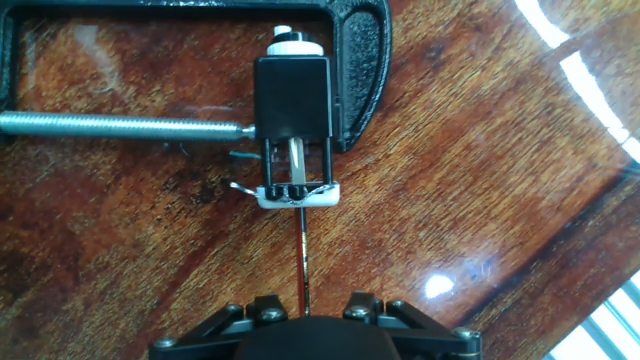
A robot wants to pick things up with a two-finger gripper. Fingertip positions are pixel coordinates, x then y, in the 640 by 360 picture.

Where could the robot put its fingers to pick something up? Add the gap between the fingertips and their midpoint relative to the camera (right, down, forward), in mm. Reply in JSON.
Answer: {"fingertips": [[242, 128], [351, 126]], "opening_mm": 66, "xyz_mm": [-15, -29, 271]}

